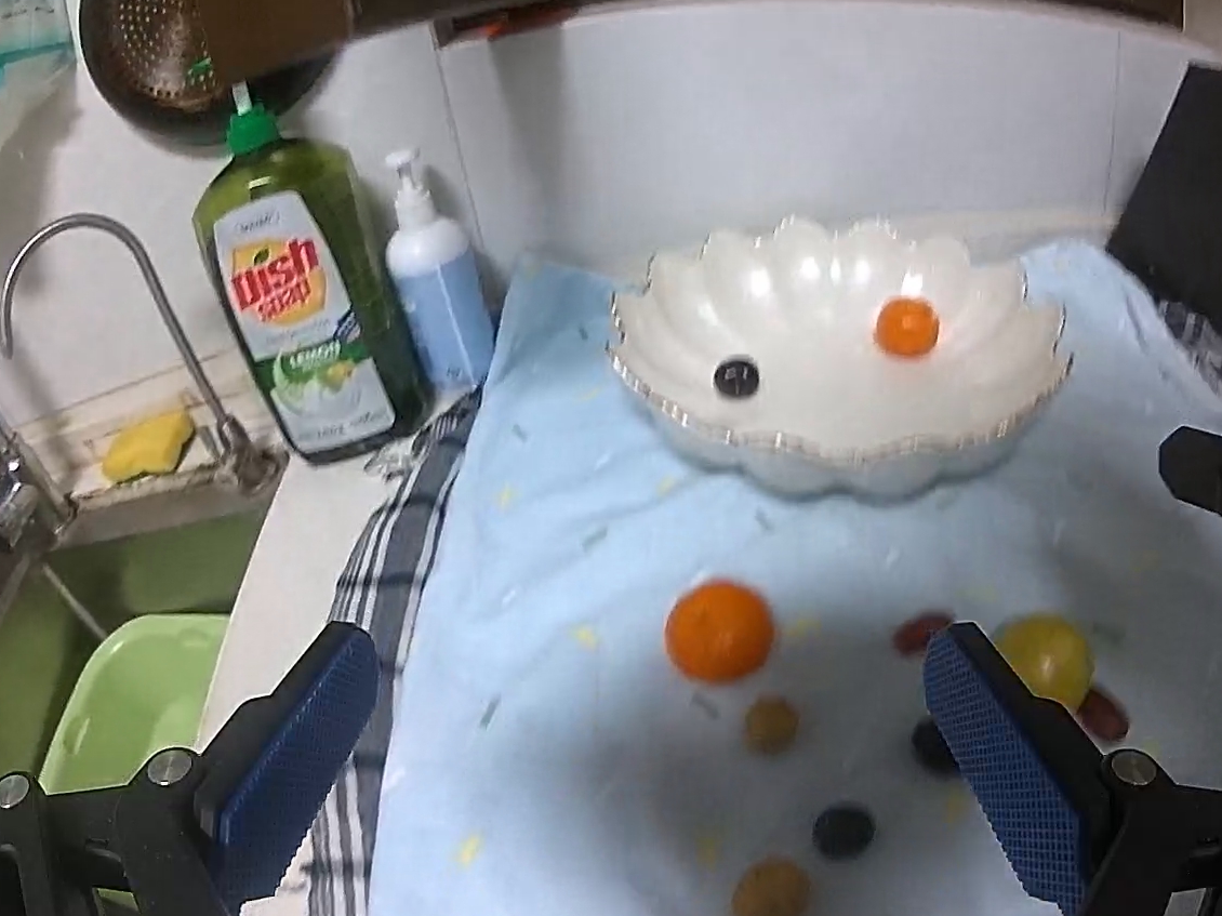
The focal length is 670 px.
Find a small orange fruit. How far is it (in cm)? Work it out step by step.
Location: (721, 627)
Edge pixels: (665, 631), (774, 631)
Apparent span = 774 - 665 = 109 px
Real span ≈ 4.6 cm
Depth = focal length * real span / apparent span = 670 * 4.6 / 109 = 28.3 cm
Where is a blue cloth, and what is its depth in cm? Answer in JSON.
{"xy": [578, 808], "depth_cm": 23.2}
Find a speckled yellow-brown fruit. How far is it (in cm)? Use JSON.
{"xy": [769, 901], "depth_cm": 18.2}
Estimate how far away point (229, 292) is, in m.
0.348
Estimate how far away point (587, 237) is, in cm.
48.9
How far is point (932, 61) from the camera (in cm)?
42.7
